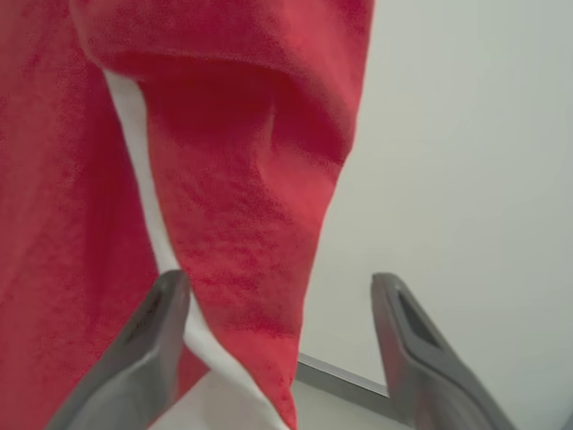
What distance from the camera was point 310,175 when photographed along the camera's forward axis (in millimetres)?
127

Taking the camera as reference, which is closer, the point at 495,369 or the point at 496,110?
the point at 496,110

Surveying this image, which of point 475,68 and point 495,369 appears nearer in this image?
point 475,68

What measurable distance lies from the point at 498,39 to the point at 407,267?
0.310 metres

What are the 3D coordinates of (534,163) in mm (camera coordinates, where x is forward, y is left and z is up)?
(578, -303, 62)

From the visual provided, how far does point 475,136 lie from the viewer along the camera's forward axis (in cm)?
59.1

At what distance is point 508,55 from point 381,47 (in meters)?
0.146

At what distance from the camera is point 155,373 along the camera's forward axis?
83 millimetres

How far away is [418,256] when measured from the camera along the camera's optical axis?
26.01 inches

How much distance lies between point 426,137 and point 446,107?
43 mm

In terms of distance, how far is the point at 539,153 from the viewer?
1.881 ft

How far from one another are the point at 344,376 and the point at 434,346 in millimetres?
726

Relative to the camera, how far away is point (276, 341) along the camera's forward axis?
12.9 cm

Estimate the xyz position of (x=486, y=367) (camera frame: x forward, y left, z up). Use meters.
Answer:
(0.672, -0.294, -0.225)

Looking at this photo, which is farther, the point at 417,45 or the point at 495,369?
the point at 495,369

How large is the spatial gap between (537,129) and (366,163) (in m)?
0.207

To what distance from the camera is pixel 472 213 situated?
0.619m

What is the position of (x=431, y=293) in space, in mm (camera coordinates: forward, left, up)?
(668, -210, -116)

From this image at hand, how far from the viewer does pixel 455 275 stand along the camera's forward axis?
0.651 m

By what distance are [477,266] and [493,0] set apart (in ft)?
1.078

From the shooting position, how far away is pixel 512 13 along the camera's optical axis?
539mm
